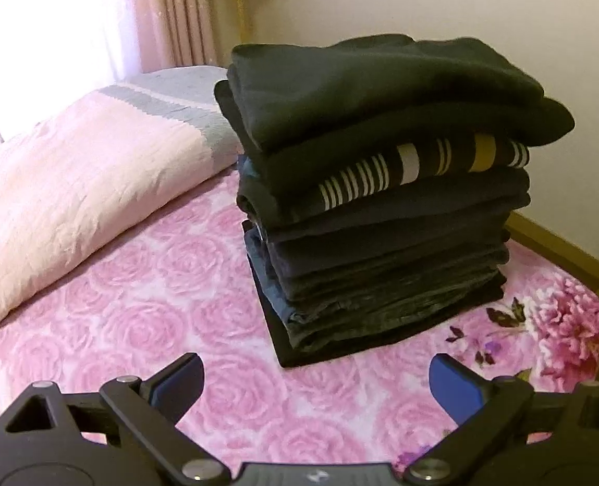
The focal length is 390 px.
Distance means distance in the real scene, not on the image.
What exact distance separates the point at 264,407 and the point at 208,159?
18.22 inches

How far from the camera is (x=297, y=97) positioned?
28.2cm

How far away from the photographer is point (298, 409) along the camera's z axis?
395 millimetres

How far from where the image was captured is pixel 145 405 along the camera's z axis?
0.08 meters

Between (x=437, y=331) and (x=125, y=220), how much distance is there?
50.5 centimetres

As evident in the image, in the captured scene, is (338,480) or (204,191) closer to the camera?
(338,480)

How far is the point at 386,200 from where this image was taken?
32.9 cm

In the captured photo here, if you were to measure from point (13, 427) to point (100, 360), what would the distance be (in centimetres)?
43.7

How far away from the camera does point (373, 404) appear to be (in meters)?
0.39

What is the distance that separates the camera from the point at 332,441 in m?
0.36

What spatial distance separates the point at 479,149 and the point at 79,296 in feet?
1.84

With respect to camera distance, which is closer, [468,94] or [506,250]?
[468,94]

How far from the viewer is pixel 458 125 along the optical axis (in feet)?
0.97

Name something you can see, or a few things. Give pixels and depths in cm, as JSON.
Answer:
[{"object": "top black garment", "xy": [377, 82], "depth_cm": 27.6}, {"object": "rose blanket", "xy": [127, 327], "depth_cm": 48.6}, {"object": "rose-patterned bed", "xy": [127, 296], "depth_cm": 52.4}]

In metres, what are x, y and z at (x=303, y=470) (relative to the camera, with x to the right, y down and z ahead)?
(0.000, 0.041, 0.062)

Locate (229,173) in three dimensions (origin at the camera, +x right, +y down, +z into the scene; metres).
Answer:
(-0.133, -0.132, 0.727)

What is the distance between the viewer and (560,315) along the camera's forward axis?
0.43 m

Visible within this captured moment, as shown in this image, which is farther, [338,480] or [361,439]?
[361,439]
